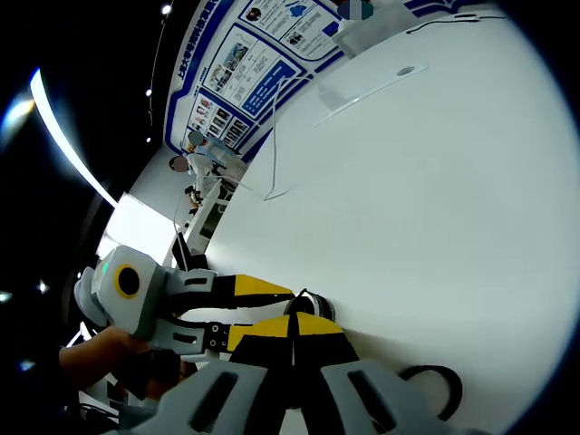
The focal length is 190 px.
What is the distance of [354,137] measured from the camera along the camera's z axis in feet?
0.810

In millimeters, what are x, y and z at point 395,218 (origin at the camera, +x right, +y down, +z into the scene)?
(80, -4, 136)

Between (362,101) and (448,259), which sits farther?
(362,101)

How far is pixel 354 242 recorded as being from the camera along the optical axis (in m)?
0.159

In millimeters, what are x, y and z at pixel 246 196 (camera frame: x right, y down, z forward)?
(-136, -82, 540)

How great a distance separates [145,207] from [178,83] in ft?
8.700

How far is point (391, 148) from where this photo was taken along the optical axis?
177 mm

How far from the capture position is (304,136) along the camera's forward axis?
42.6 centimetres

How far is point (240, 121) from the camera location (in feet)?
8.491

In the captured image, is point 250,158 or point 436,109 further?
point 250,158

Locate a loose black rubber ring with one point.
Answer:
(434, 383)

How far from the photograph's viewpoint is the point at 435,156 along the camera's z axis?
126 mm

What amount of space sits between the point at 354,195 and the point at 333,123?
22.2 centimetres

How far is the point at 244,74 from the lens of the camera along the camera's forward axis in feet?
5.869

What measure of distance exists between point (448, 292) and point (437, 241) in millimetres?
35

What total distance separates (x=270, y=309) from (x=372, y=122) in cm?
27.9

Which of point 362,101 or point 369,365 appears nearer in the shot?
point 369,365

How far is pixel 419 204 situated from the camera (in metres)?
0.124
